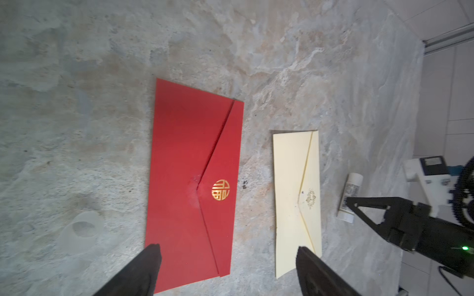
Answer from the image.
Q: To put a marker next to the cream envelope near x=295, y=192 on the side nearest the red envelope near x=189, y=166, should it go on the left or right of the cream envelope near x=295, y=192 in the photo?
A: Left
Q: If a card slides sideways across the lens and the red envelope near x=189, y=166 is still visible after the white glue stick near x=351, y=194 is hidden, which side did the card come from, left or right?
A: Right
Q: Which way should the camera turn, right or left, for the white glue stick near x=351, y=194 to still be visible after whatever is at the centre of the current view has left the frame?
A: Right
